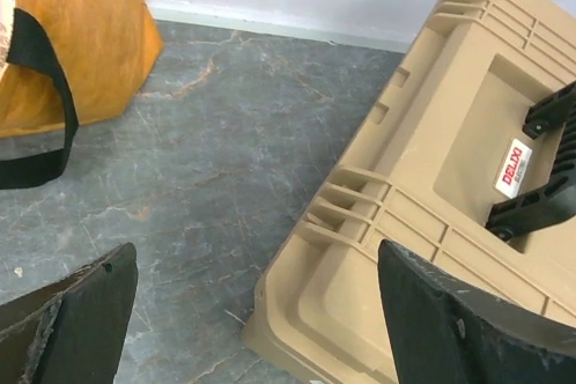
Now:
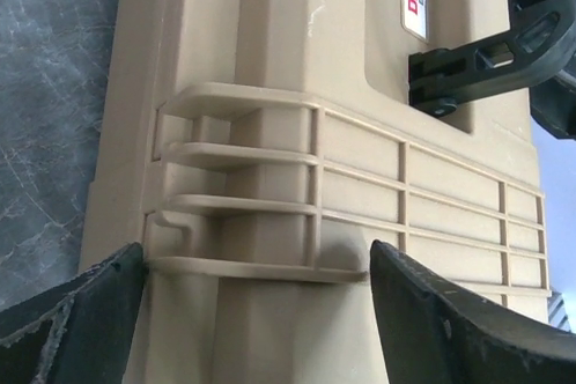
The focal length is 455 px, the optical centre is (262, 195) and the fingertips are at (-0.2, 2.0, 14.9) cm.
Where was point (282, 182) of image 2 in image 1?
[362, 208]
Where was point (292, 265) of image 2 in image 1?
[351, 239]
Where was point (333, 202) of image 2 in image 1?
[386, 227]
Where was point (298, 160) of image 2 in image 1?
[372, 201]
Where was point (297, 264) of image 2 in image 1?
[355, 240]
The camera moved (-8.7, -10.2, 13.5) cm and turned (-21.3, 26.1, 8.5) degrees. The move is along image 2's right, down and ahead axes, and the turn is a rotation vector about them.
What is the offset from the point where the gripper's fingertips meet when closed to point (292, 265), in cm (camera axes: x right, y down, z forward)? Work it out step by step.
Match in image 1: (351, 239)
Lens distortion: small
With the camera's turn undone = (351, 239) rotated by (21.3, -26.1, -8.5) degrees = (130, 65)
Shift in y = 65 − 265 = -200 px
Pixels from centre = 65 − 195 = -130 px
Depth = (focal length × move down − pixels from centre × move ahead) ÷ shift = (455 × (-10.2) − (-130) × 13.5) ÷ (-200) = (-4641 − (-1755)) ÷ (-200) = -2886 ÷ (-200) = 14.4 cm
Right of the camera = (x − centre x) × depth ÷ focal length = (292 − 262) × 14.4 ÷ 455 = 0.9 cm
Down from the camera = (y − centre y) × depth ÷ focal length = (265 − 195) × 14.4 ÷ 455 = 2.2 cm
From the fingertips = (right, down, depth) − fingertips = (0.9, 2.2, 14.4) − (-0.2, 2.0, 14.9) = (1.1, 0.2, -0.5) cm
Is that point where the fingertips would close? yes
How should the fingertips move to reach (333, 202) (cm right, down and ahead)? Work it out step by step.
Match in image 1: (386, 227)
Lens distortion: small
With the camera's turn undone = (386, 227) rotated by (21.3, -26.1, -8.5) degrees = (164, 48)
Shift in x = 164 − 333 = -169 px
Pixels from centre = 164 − 262 = -98 px
Depth = (focal length × move right − pixels from centre × move ahead) ÷ shift = (455 × (-8.7) − (-98) × 13.5) ÷ (-169) = (-3958.5 − (-1323)) ÷ (-169) = -2635.5 ÷ (-169) = 15.6 cm
Right of the camera = (x − centre x) × depth ÷ focal length = (333 − 262) × 15.6 ÷ 455 = 2.4 cm
Down from the camera = (y − centre y) × depth ÷ focal length = (202 − 195) × 15.6 ÷ 455 = 0.2 cm
From the fingertips = (right, down, depth) − fingertips = (2.4, 0.2, 15.6) − (-0.2, 2.0, 14.9) = (2.6, -1.8, 0.7) cm
Is that point where the fingertips would close? no
